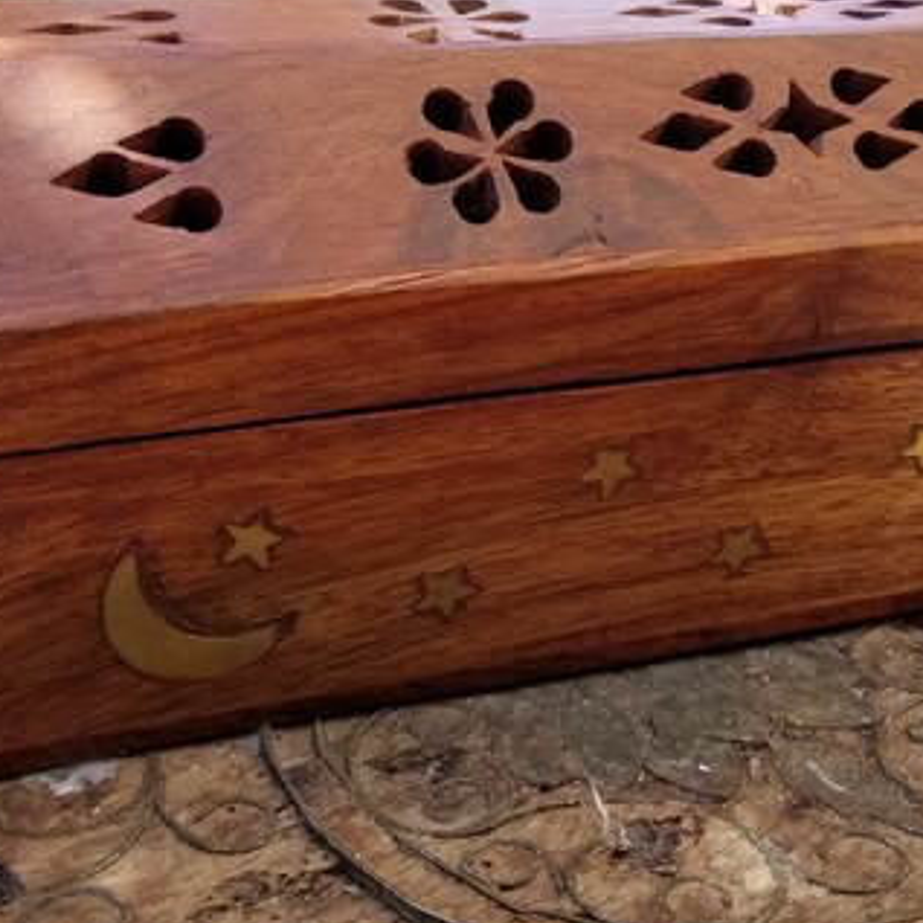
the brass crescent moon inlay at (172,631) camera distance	29.0cm
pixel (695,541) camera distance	30.8cm
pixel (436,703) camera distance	30.7cm
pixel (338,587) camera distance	29.5cm
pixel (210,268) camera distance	28.0cm
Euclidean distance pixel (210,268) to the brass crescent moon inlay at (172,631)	3.6cm
